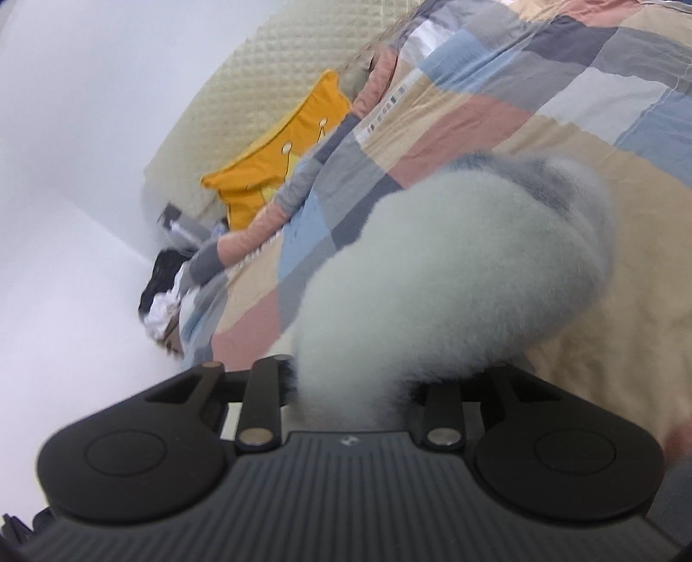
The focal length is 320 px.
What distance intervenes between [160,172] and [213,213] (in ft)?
1.05

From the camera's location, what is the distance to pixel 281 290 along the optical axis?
65.9 centimetres

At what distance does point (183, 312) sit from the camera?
0.96 meters

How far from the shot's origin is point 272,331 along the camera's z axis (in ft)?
1.92

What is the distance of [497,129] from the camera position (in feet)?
1.40

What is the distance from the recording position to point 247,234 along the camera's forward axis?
85.5 cm

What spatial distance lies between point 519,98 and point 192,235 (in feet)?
4.72

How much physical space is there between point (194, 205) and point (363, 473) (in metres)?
1.44

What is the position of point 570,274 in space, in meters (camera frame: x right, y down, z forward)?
(0.056, 0.002, 0.068)

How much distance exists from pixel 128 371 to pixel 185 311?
501 mm

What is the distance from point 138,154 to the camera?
1184mm

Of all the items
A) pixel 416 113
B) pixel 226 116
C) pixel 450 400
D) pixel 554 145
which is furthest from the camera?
pixel 226 116

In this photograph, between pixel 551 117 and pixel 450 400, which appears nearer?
pixel 450 400

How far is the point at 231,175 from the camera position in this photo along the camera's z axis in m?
1.09

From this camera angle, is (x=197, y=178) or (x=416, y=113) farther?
(x=197, y=178)

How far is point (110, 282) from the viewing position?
123.2 cm

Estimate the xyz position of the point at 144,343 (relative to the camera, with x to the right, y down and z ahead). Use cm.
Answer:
(-93.9, 34.5, 120.5)

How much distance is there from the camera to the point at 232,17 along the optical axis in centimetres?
92.0

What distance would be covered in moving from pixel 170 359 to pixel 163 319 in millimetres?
224

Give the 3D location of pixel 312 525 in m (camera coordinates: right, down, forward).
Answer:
(-0.006, 0.038, 0.036)

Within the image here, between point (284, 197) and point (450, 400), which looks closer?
point (450, 400)

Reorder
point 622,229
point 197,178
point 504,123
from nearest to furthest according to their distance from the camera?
point 622,229, point 504,123, point 197,178

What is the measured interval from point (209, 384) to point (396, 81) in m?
0.87
